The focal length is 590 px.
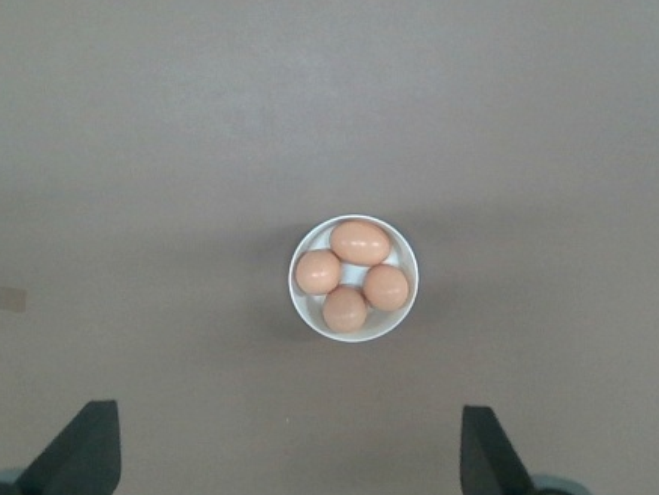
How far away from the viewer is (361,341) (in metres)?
0.601

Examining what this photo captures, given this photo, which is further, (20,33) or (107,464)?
(20,33)

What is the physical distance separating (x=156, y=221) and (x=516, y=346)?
15.16 inches

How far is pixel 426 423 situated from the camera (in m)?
0.618

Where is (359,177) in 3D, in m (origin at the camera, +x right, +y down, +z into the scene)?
(0.030, -0.069, 0.570)

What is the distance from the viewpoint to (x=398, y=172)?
57.0cm

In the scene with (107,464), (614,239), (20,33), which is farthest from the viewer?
(614,239)

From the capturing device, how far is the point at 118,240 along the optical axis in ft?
1.898

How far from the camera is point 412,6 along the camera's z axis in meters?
0.542

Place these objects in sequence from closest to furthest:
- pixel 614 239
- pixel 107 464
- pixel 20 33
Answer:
pixel 107 464, pixel 20 33, pixel 614 239

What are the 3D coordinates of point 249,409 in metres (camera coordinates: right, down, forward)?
(-0.082, 0.166, 0.612)

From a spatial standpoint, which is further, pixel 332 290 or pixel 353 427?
pixel 353 427

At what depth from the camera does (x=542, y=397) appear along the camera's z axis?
2.015ft

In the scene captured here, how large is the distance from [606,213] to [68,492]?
0.571 m

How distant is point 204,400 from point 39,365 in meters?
0.170

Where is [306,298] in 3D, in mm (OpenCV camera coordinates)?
(-21, 47, 554)

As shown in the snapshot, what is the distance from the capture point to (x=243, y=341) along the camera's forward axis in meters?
0.599

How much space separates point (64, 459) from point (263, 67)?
478mm

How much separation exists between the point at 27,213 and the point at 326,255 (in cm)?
29.8

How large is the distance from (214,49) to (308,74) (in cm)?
9.3

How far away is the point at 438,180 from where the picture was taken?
0.572 m

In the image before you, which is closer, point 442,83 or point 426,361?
point 442,83

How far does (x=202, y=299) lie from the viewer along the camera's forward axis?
590 mm
